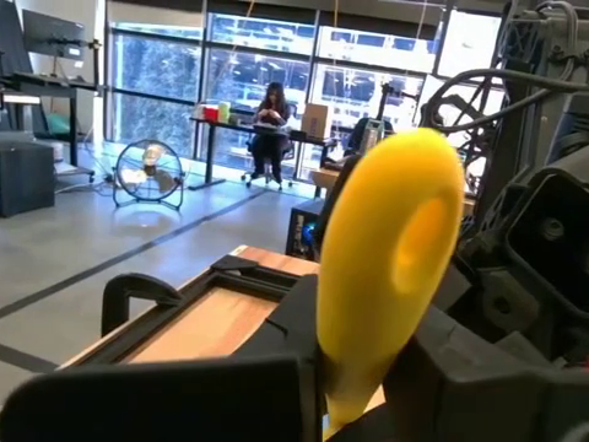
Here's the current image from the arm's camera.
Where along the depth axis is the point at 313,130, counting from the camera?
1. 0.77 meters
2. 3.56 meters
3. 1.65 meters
2
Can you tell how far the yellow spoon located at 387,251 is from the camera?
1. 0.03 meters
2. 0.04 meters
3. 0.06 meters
3
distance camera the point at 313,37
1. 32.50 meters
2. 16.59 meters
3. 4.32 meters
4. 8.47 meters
3
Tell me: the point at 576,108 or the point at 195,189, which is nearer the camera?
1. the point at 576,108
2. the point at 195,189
1
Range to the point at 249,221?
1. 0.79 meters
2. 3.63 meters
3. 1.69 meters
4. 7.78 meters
2
